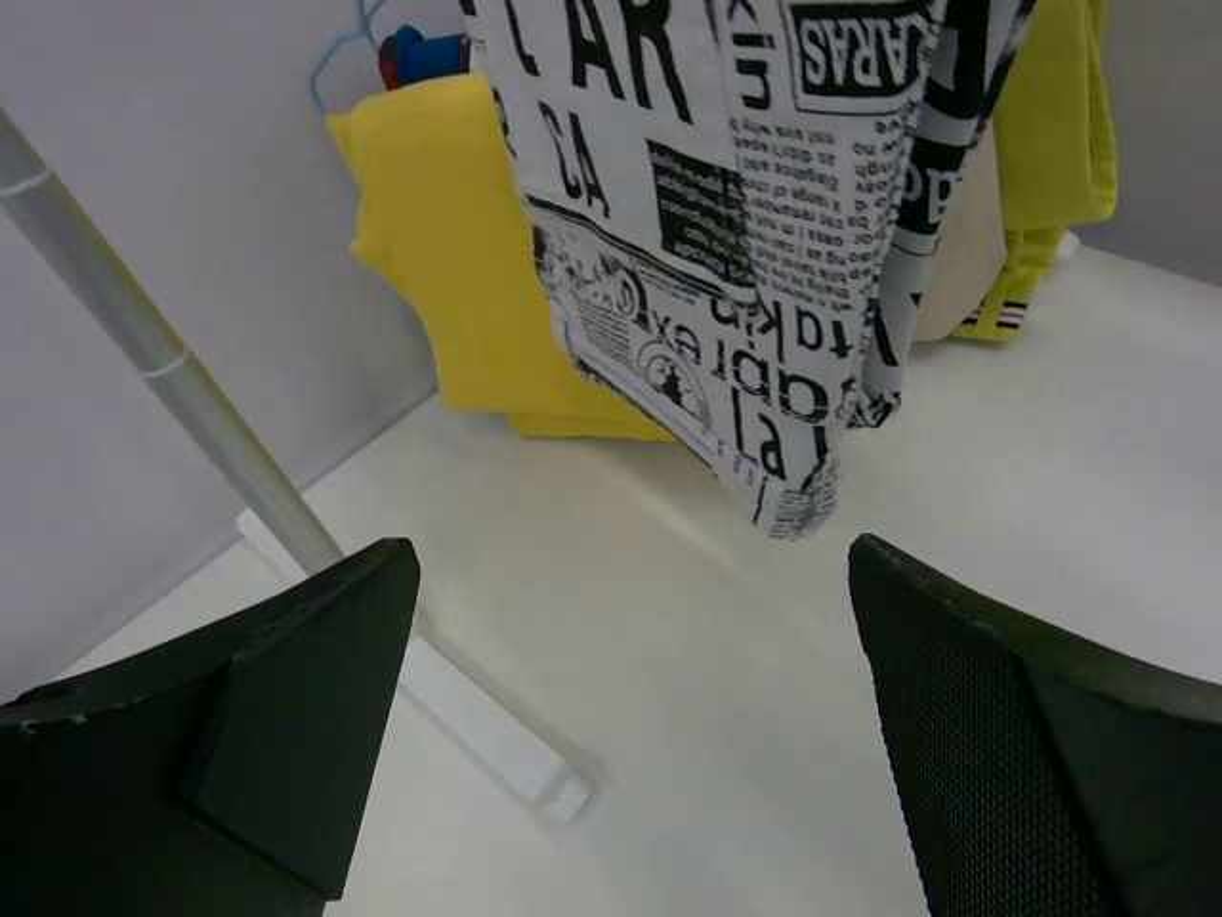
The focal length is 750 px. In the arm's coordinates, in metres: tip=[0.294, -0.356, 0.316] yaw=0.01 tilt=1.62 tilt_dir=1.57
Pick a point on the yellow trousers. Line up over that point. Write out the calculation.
Yellow trousers: at (449, 268)
Spot straight below the gripper: (774, 902)
Gap right in the image ≈ -0.146 m
Gap up in the image ≈ 0.320 m
Image right, in the arm's axes = (cos(yaw), sin(yaw)) = (cos(0.01), sin(0.01)) = (1.000, 0.010)
Image up, in the arm's axes = (-sin(yaw), cos(yaw)) = (-0.010, 1.000)
Move = gap right · image right + gap up · image up = -0.146 · (1.000, 0.010) + 0.320 · (-0.010, 1.000) = (-0.149, 0.319) m
New position = tip + move = (0.294, -0.356) + (-0.149, 0.319) = (0.145, -0.037) m
Distance to move = √((-0.149)² + 0.319²) = 0.352 m
Lined up already (within 0.02 m)? 0.352 ≥ 0.02, so no
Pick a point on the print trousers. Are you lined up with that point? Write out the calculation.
Print trousers: at (764, 249)
Spot straight below the gripper: (774, 902)
Gap right in the image ≈ 0.040 m
Gap up in the image ≈ 0.129 m
Image right, in the arm's axes = (cos(yaw), sin(yaw)) = (cos(0.01), sin(0.01)) = (1.000, 0.010)
Image up, in the arm's axes = (-sin(yaw), cos(yaw)) = (-0.010, 1.000)
Move = gap right · image right + gap up · image up = 0.040 · (1.000, 0.010) + 0.129 · (-0.010, 1.000) = (0.039, 0.129) m
New position = tip + move = (0.294, -0.356) + (0.039, 0.129) = (0.333, -0.227) m
Distance to move = √(0.039² + 0.129²) = 0.135 m
Lined up (within 0.02 m)? 0.135 ≥ 0.02, so no
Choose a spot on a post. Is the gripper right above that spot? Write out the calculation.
Post: at (153, 363)
Spot straight below the gripper: (774, 902)
Gap right in the image ≈ -0.215 m
Gap up in the image ≈ 0.154 m
Image right, in the arm's axes = (cos(yaw), sin(yaw)) = (cos(0.01), sin(0.01)) = (1.000, 0.010)
Image up, in the arm's axes = (-sin(yaw), cos(yaw)) = (-0.010, 1.000)
Move = gap right · image right + gap up · image up = -0.215 · (1.000, 0.010) + 0.154 · (-0.010, 1.000) = (-0.217, 0.152) m
New position = tip + move = (0.294, -0.356) + (-0.217, 0.152) = (0.077, -0.204) m
Distance to move = √((-0.217)² + 0.152²) = 0.265 m
Lined up (within 0.02 m)? 0.265 ≥ 0.02, so no
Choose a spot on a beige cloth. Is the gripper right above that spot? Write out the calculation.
Beige cloth: at (965, 268)
Spot straight below the gripper: (774, 902)
Gap right in the image ≈ 0.179 m
Gap up in the image ≈ 0.349 m
Image right, in the arm's axes = (cos(yaw), sin(yaw)) = (cos(0.01), sin(0.01)) = (1.000, 0.010)
Image up, in the arm's axes = (-sin(yaw), cos(yaw)) = (-0.010, 1.000)
Move = gap right · image right + gap up · image up = 0.179 · (1.000, 0.010) + 0.349 · (-0.010, 1.000) = (0.176, 0.351) m
New position = tip + move = (0.294, -0.356) + (0.176, 0.351) = (0.470, -0.005) m
Distance to move = √(0.176² + 0.351²) = 0.393 m
Lined up (within 0.02 m)? 0.393 ≥ 0.02, so no
